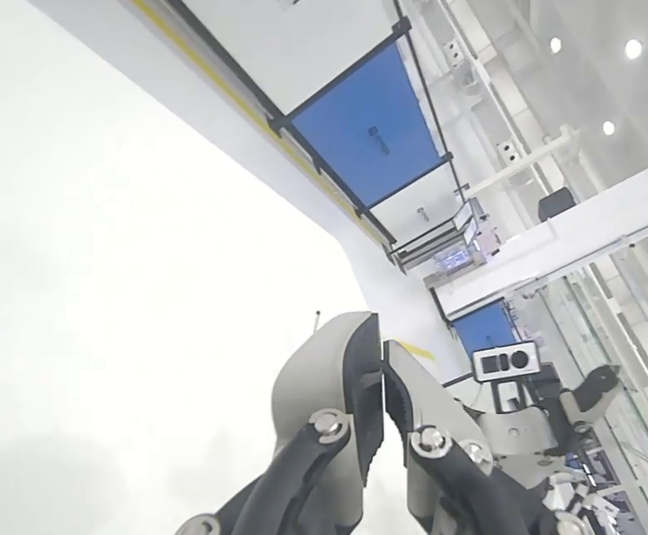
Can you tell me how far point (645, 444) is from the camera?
3640 millimetres

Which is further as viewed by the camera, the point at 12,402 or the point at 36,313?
the point at 36,313

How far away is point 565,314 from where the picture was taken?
4423 millimetres

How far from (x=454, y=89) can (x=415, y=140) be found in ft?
9.75

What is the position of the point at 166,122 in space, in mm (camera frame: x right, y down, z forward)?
(-153, -139, 439)

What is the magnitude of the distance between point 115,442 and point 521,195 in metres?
5.37

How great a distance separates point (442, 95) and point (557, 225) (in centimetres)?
248.2

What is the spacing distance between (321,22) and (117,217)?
201.0 cm

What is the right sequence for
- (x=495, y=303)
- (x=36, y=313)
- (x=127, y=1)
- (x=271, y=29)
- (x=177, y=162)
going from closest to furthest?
(x=36, y=313) → (x=177, y=162) → (x=127, y=1) → (x=271, y=29) → (x=495, y=303)

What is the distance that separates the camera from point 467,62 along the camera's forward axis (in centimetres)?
511.8

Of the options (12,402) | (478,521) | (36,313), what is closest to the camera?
(478,521)

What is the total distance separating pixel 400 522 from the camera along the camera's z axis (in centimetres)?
41.9

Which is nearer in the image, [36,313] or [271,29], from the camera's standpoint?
[36,313]

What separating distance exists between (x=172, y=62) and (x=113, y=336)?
68.25 inches

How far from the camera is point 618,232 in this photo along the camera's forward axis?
3104 millimetres

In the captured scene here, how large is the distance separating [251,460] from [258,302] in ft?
0.57

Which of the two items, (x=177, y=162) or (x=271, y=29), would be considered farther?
(x=271, y=29)

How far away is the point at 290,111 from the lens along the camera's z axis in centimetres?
235.8

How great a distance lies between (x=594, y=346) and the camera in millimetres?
4155

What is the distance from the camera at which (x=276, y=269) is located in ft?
1.63

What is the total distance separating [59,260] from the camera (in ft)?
0.84

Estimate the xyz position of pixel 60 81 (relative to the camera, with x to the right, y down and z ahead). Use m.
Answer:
(-0.190, -0.132, 0.336)

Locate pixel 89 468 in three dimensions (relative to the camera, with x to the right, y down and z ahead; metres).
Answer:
(-0.124, 0.107, 0.201)
